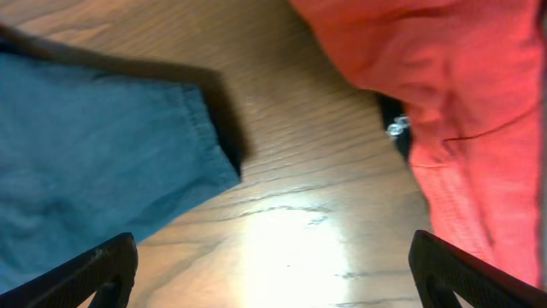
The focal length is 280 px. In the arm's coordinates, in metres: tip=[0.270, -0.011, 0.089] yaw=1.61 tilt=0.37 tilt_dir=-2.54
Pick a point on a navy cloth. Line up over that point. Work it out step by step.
Navy cloth: pixel (114, 161)
Where the gripper would land: (300, 186)
Gap right in the image ~ -0.147 m
Gap up in the image ~ 0.014 m
Image right, in the arm's axes = (cos(yaw), sin(yaw)) = (cos(1.61), sin(1.61)) = (-0.039, 0.999)
Image up, in the arm's axes = (-sin(yaw), cos(yaw)) = (-0.999, -0.039)
Move = gap right * image right + gap up * image up = -0.147 * (-0.039, 0.999) + 0.014 * (-0.999, -0.039) = (-0.008, -0.147) m
Target = tip + move = (0.270, -0.011) + (-0.008, -0.147) = (0.262, -0.158) m
Length of the move = sqrt((-0.008)**2 + (-0.147)**2) = 0.147 m
Lined up to begin with (within 0.02 m)? 0.147 >= 0.02, so no
